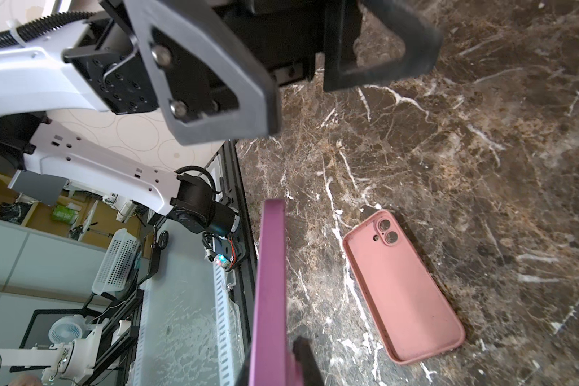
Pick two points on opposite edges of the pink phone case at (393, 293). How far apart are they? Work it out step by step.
Physical span ≈ 7.5 cm
Opposite edges: (369, 309), (428, 272)
Span in pixels = sqrt((428 - 369)^2 + (309 - 272)^2) = 70 px
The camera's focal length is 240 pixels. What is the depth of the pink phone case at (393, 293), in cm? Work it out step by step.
Distance = focal length * physical span / span in pixels = 240 * 7.5 / 70 = 25.7 cm
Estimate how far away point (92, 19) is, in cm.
19.6
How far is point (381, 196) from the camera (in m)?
0.322
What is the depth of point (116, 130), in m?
0.654
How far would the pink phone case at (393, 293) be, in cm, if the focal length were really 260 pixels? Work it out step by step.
Distance = focal length * physical span / span in pixels = 260 * 7.5 / 70 = 27.9 cm
